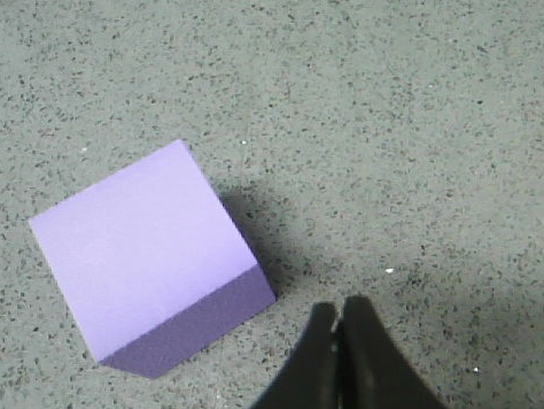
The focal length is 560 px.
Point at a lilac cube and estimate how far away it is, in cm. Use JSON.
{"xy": [156, 271], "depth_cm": 19.6}
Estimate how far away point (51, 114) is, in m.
0.29
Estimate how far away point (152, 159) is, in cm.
21.3
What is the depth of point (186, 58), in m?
0.30
